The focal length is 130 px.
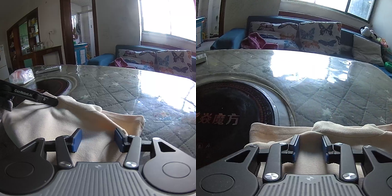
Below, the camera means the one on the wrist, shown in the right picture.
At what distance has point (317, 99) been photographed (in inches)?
10.20

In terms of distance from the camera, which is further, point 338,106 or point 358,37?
point 358,37

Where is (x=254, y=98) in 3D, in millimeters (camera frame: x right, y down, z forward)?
(-73, 0, 239)

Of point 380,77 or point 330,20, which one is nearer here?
point 380,77

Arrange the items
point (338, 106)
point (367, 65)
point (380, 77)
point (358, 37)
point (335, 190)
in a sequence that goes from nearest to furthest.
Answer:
point (335, 190), point (338, 106), point (380, 77), point (367, 65), point (358, 37)

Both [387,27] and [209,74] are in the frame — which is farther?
[387,27]

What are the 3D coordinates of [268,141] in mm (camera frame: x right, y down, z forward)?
(-33, 54, 160)

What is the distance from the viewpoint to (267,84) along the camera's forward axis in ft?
0.908

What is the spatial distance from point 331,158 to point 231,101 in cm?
19.6

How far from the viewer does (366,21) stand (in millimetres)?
2324

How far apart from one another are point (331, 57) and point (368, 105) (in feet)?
0.927

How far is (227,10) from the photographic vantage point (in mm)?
1359

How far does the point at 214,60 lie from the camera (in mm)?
350

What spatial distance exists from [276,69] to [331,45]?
5.115ft

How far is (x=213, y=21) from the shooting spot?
2874 mm

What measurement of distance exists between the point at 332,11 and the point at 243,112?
267.0 cm

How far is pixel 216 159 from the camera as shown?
5.33 inches

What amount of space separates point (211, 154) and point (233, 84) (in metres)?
0.162

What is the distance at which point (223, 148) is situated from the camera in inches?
5.99

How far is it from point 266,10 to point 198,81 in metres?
1.692

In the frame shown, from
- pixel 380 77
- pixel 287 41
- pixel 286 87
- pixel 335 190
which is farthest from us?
pixel 287 41

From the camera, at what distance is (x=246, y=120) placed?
197 millimetres

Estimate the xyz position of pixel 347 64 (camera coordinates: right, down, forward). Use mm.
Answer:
(200, -131, 467)
